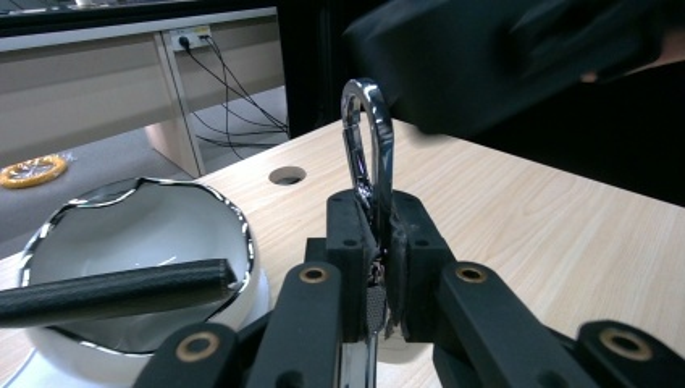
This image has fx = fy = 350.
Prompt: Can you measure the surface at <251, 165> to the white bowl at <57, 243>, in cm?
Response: about 30.8 centimetres

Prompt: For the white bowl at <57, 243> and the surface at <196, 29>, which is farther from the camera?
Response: the surface at <196, 29>

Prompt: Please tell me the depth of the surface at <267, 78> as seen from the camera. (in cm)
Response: about 182.3 centimetres

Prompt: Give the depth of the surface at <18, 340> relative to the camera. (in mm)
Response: about 269 millimetres

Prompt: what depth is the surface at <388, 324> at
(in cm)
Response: about 8.6 centimetres

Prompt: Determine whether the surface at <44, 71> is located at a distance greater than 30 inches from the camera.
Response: yes

